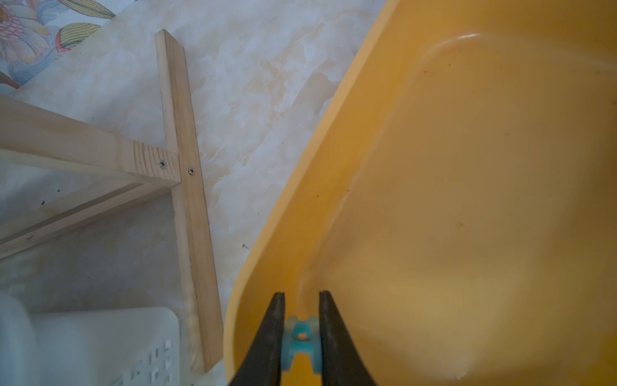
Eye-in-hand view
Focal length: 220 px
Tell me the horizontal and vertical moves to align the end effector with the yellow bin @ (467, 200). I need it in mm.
It needs 97mm to the right and 24mm up.
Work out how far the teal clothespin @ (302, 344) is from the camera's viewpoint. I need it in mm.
Approximately 75mm.
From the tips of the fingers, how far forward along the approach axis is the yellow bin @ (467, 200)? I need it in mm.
Still 48mm.
